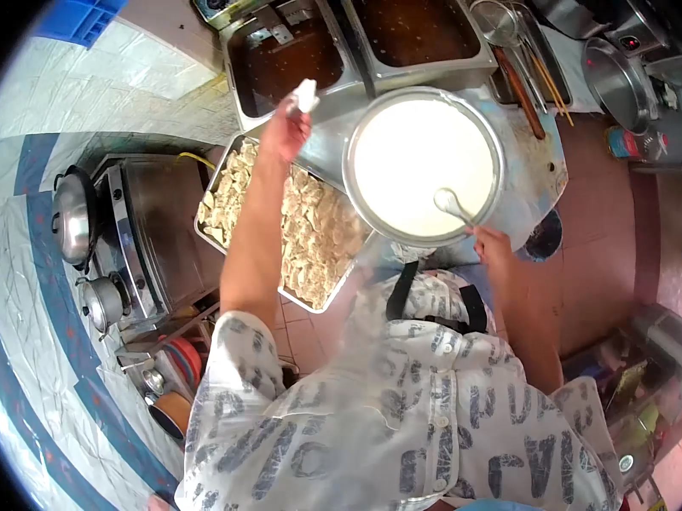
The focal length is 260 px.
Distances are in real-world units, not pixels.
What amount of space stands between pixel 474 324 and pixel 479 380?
115 millimetres

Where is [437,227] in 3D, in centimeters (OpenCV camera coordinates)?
(37.3, -11.3, 97.3)

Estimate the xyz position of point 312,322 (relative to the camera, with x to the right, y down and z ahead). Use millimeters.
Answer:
(-187, 425, 1626)

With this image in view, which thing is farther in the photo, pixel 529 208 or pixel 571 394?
pixel 529 208

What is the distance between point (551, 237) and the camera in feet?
3.359

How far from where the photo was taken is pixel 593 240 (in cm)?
122.0

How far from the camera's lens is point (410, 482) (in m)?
0.149

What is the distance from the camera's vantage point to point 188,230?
1252 mm

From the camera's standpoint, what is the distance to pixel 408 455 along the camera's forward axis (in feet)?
0.583

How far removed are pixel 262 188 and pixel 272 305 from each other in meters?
0.178

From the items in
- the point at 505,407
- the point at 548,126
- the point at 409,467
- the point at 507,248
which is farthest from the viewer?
the point at 548,126

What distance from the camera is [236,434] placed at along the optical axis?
0.176 m

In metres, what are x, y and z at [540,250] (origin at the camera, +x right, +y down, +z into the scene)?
(0.946, -0.039, 0.982)

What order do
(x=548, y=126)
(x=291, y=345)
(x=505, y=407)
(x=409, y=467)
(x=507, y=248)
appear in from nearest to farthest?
(x=409, y=467) < (x=505, y=407) < (x=507, y=248) < (x=548, y=126) < (x=291, y=345)

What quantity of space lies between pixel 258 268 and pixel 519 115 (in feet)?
2.484

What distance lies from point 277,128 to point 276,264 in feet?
0.742

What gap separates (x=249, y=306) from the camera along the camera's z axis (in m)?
0.348

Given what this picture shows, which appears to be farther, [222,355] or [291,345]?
[291,345]

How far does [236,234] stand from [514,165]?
0.693 meters

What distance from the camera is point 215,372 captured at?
0.762ft

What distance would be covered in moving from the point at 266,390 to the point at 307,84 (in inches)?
18.39

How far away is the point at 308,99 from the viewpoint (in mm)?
407

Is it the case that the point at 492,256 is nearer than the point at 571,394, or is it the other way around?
the point at 571,394
